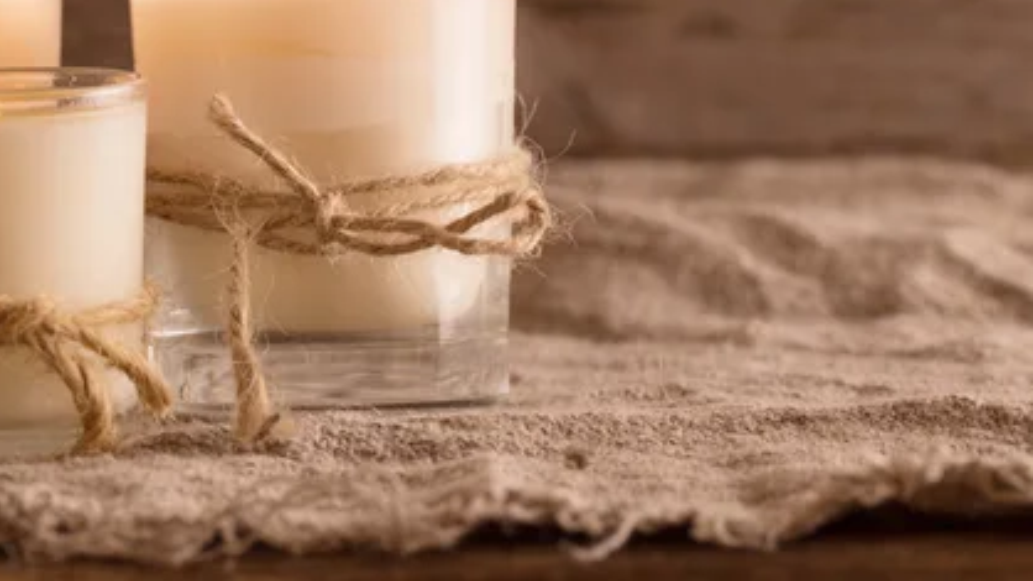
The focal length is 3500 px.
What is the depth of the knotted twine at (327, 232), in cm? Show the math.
Endpoints: (229, 368), (537, 157)
True size: about 7.1 cm
Apparent size = sqrt((537 - 229)^2 + (368 - 157)^2) = 373 px
Distance from the camera = focal length * true size / apparent size = 3500 * 7.1 / 373 = 66.6 cm
